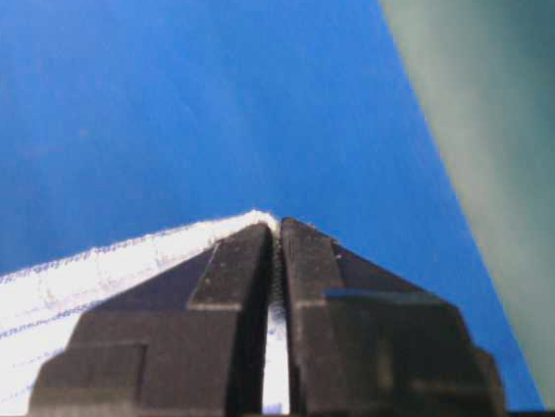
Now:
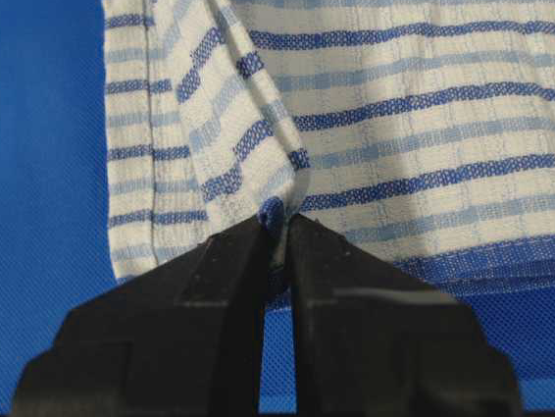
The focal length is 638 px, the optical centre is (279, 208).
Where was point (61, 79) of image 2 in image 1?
out of view
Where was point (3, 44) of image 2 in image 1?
out of view
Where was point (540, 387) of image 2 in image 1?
out of view
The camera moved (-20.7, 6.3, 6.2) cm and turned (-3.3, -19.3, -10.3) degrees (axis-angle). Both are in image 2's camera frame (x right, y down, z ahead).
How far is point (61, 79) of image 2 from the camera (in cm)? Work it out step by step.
Match in image 1: out of view, so can't triangulate
Depth ≈ 25.6 cm
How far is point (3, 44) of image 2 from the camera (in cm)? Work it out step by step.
Match in image 1: out of view, so can't triangulate
Depth ≈ 26.3 cm
